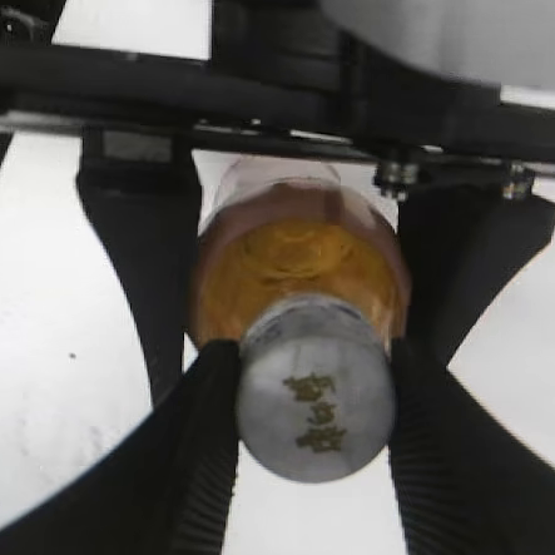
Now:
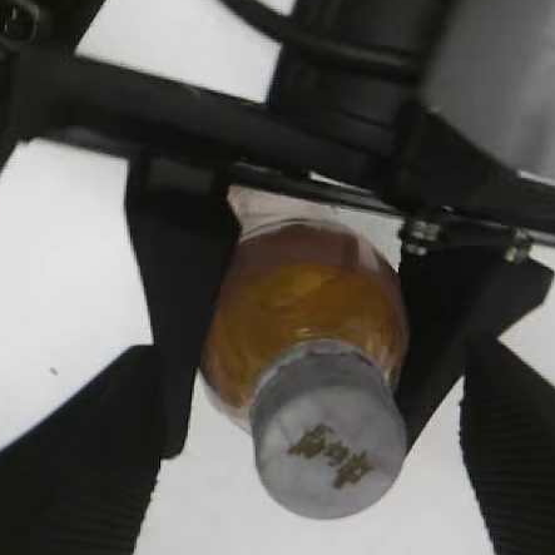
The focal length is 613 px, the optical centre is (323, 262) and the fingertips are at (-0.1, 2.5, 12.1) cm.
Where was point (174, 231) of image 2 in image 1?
[136, 199]
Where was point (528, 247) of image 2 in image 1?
[528, 181]
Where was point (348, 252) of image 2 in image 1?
[332, 206]
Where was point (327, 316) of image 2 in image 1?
[315, 274]
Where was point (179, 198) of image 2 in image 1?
[139, 167]
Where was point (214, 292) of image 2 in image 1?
[188, 259]
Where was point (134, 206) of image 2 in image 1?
[86, 181]
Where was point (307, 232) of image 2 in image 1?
[289, 190]
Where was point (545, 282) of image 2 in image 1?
[551, 218]
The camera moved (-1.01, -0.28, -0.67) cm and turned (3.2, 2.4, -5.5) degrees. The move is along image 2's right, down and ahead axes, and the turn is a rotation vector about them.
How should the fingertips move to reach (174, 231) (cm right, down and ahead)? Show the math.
In image 1: (136, 199)
Lens distortion: small
Without the rotation = (136, 199) rotated by (-3.2, -2.4, 5.5) degrees = (114, 214)
Shift in x = 114 - 174 = -60 px
Pixels from centre = 114 - 323 = -209 px
Depth = (focal length * move right - pixels from centre * move ahead) / shift = (613 * (-1.01) - (-209) * (-0.67)) / (-60) = (-619.13 - 140.03) / (-60) = -759.16 / (-60) = 12.7 cm
Right of the camera = (x - centre x) * depth / focal length = (174 - 323) * 12.7 / 613 = -3.1 cm
Down from the camera = (y - centre y) * depth / focal length = (231 - 262) * 12.7 / 613 = -0.6 cm
Offset = (right, down, depth) - fingertips = (-3.1, -0.6, 12.7) - (-0.1, 2.5, 12.1) = (-3.0, -3.1, 0.6) cm
Between the fingers? no
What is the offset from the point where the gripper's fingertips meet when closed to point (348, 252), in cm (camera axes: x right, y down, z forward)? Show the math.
In image 1: (332, 206)
Lens distortion: small
Without the rotation = (332, 206) rotated by (-3.2, -2.4, 5.5) degrees = (310, 240)
Shift in x = 310 - 348 = -38 px
Pixels from centre = 310 - 323 = -13 px
Depth = (focal length * move right - pixels from centre * move ahead) / shift = (613 * (-1.01) - (-13) * (-0.67)) / (-38) = (-619.13 - 8.71) / (-38) = -627.84 / (-38) = 16.5 cm
Right of the camera = (x - centre x) * depth / focal length = (348 - 323) * 16.5 / 613 = 0.7 cm
Down from the camera = (y - centre y) * depth / focal length = (252 - 262) * 16.5 / 613 = -0.3 cm
Offset = (right, down, depth) - fingertips = (0.7, -0.3, 16.5) - (-0.1, 2.5, 12.1) = (0.8, -2.8, 4.4) cm
Between the fingers? no
